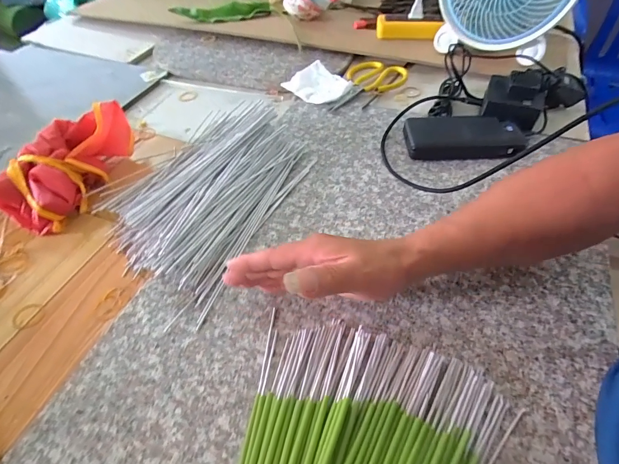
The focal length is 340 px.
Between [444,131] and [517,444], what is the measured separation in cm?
37.4

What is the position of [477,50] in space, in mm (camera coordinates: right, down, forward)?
(299, -324, 612)

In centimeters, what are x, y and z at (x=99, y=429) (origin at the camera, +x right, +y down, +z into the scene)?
(-17.8, 16.7, 29.1)

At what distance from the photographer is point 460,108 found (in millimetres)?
541

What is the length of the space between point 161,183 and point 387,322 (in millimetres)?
337

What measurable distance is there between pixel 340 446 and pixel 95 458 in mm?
198

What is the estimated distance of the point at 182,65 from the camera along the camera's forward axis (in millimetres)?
718

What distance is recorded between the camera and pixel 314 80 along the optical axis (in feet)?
2.083

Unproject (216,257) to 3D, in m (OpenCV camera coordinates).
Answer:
(-0.105, 0.029, 0.387)

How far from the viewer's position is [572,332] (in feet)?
1.054

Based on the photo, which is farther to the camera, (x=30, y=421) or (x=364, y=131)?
(x=364, y=131)

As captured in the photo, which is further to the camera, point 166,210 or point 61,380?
point 166,210

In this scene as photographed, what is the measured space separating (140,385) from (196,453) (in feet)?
0.269

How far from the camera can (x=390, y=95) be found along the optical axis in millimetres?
604

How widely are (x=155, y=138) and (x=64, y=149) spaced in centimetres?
13.7

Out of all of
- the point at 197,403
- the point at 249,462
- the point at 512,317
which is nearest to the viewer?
the point at 249,462

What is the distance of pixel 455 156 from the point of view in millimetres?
471

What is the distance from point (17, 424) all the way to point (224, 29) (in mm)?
800

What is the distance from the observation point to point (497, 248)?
0.306 metres

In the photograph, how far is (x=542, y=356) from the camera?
12.18 inches

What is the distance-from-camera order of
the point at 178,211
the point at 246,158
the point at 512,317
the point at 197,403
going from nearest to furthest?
the point at 197,403 → the point at 512,317 → the point at 178,211 → the point at 246,158

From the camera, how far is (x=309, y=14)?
30.31 inches

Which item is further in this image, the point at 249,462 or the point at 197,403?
the point at 197,403
